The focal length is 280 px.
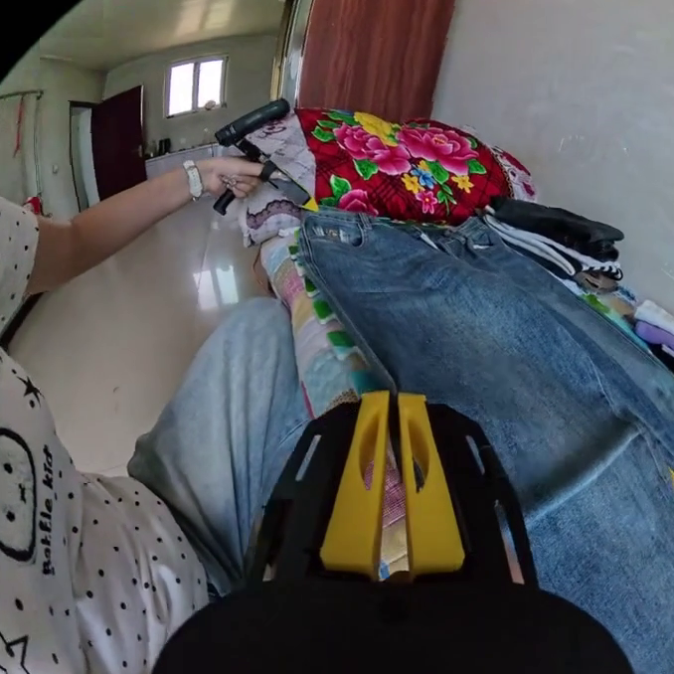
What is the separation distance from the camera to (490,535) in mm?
49

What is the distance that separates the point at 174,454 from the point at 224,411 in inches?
4.17

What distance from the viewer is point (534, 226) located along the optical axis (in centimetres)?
59.1

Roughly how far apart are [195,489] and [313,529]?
0.394 metres

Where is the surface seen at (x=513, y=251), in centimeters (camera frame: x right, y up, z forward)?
(43.4, 24.1, 61.3)

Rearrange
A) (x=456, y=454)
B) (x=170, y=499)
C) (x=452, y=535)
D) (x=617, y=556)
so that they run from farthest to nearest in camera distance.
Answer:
(x=170, y=499) → (x=617, y=556) → (x=456, y=454) → (x=452, y=535)

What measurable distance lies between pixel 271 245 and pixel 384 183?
32.9 cm

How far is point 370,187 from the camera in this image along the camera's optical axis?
2.212ft

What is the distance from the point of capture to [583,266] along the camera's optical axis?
0.497 metres

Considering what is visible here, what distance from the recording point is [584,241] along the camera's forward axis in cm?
49.5

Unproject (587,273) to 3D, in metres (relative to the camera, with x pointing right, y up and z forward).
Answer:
(0.598, 0.193, 0.509)

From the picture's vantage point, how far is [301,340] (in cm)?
42.2

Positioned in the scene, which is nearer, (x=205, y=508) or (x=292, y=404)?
(x=205, y=508)

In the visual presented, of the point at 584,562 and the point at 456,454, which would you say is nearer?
the point at 456,454

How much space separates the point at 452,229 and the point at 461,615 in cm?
82.1

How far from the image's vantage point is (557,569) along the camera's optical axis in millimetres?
112

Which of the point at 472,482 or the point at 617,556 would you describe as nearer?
the point at 472,482

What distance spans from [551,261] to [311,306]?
1.941ft

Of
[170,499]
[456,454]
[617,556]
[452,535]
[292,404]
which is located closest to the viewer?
[452,535]

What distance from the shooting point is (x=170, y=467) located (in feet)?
1.174

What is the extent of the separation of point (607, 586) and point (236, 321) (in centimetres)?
61.8

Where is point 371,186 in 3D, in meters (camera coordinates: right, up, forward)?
(0.072, 0.389, 0.676)

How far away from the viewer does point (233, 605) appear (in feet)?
0.125
